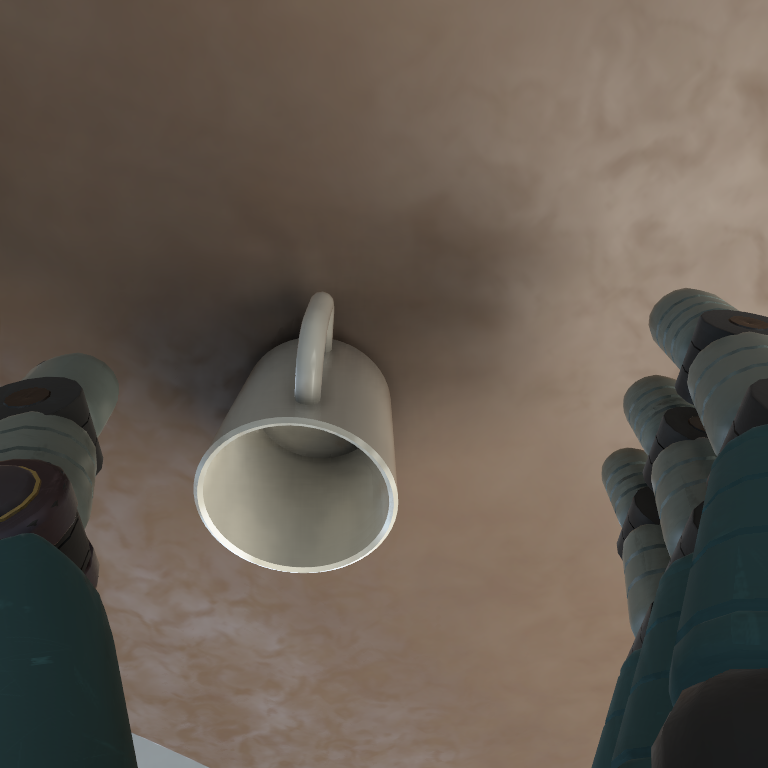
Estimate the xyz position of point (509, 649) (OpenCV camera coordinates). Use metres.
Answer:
(0.106, 0.224, 0.414)

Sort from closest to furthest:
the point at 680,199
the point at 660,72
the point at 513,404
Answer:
the point at 660,72 → the point at 680,199 → the point at 513,404

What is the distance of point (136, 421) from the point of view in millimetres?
303

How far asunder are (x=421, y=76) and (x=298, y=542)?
22.8 cm

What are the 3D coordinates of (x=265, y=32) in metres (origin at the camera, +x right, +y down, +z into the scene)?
(-0.051, -0.150, 0.209)

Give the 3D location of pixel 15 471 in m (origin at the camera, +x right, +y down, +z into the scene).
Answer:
(-0.091, 0.022, 0.121)

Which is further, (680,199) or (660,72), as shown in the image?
(680,199)

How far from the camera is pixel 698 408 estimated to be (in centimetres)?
13.7

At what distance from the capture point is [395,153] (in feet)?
0.761

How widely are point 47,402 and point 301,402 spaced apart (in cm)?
8.8

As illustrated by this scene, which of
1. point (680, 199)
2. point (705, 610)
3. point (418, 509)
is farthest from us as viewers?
point (418, 509)

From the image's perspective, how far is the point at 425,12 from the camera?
20.6 cm

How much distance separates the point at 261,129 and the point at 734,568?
239 millimetres

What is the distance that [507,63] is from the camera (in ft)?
0.706

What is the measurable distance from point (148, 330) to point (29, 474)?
0.550 feet

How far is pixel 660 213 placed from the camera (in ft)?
0.806

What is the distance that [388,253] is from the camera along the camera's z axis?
25.5cm

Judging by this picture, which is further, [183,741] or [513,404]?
[183,741]

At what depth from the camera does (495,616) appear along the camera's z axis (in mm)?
393

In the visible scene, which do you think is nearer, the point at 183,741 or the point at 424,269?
the point at 424,269

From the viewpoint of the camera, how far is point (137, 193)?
240 mm

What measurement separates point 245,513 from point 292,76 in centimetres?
20.6
